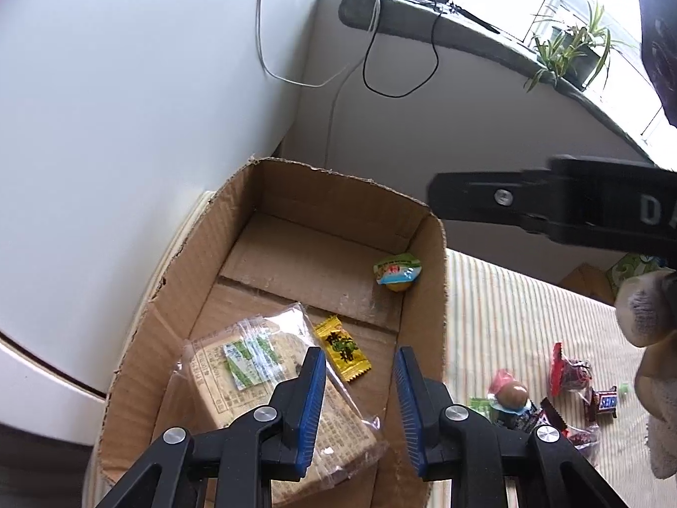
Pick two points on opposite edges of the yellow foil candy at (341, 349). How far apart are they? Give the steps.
Real size ~ 4.7 cm
Opposite edges: (323, 322), (359, 375)
Size in the image = sqrt((359 - 323)**2 + (375 - 322)**2) = 64 px
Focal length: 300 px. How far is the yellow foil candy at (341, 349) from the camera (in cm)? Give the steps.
Depth = focal length * real size / size in the image = 300 * 4.7 / 64 = 22.0 cm
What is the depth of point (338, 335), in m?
0.218
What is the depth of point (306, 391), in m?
0.090
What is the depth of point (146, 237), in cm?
20.1
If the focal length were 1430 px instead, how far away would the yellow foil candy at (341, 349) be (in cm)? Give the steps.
Depth = focal length * real size / size in the image = 1430 * 4.7 / 64 = 105.0 cm
